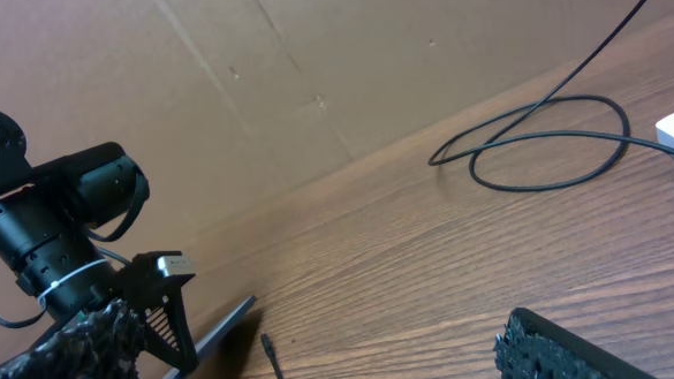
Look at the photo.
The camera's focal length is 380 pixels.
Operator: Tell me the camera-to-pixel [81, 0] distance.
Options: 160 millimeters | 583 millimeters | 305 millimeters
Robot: 583 millimeters
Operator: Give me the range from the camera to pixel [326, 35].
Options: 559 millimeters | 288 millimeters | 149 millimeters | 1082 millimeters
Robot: 559 millimeters
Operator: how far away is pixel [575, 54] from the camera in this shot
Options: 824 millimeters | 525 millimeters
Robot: 525 millimeters
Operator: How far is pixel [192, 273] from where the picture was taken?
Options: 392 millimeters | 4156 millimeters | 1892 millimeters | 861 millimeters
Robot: 392 millimeters
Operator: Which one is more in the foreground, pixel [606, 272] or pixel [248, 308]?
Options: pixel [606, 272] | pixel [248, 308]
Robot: pixel [606, 272]
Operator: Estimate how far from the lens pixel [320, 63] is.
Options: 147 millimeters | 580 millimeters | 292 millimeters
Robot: 580 millimeters
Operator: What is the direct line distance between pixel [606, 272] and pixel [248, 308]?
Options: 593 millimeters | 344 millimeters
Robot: 344 millimeters
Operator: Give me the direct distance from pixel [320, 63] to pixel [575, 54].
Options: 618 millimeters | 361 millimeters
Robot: 361 millimeters
